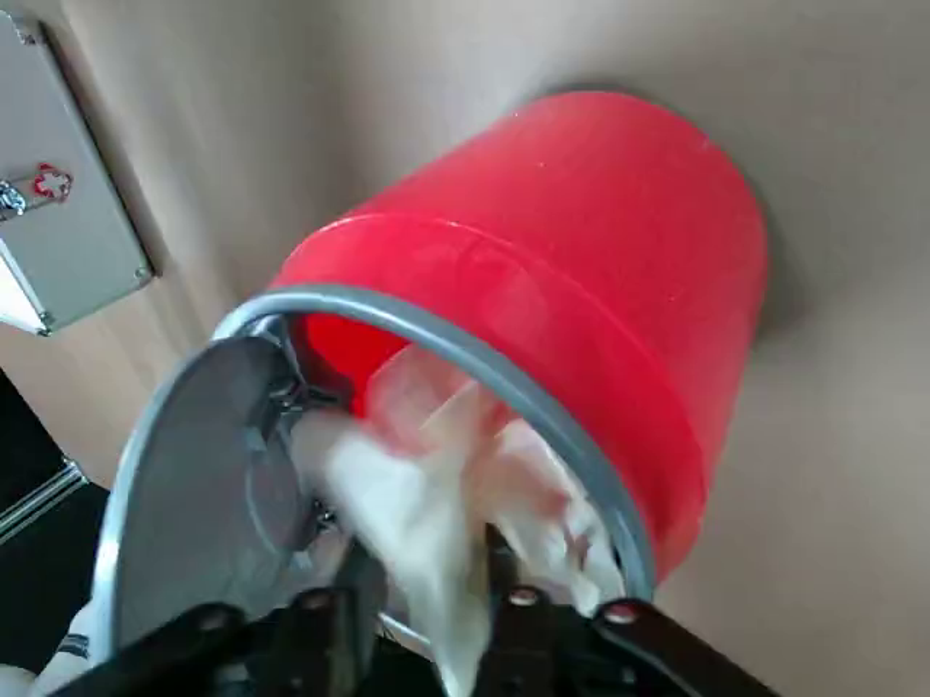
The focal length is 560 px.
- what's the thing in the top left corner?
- a silver case with a red and white cross emblem
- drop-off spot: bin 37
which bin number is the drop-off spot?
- bin 37
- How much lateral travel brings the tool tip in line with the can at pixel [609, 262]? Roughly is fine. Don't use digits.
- five centimetres right
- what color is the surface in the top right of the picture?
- beige or light brown
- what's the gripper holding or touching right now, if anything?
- it seems to have a blurry, crumpled whitish thing at its jaws.
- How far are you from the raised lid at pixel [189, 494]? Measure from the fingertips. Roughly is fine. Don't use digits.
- seven centimetres
